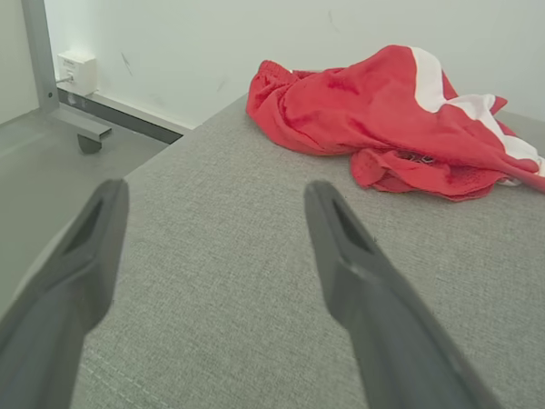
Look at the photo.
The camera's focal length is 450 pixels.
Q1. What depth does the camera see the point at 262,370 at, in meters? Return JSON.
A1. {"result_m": 0.24}

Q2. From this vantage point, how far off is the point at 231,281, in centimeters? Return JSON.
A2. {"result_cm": 27}

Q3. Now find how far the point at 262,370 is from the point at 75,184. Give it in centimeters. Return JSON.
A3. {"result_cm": 74}

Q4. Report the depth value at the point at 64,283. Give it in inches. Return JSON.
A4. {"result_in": 3}

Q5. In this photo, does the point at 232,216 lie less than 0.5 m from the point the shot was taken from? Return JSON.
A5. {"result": true}

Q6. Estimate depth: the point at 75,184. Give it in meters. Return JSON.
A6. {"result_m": 0.85}

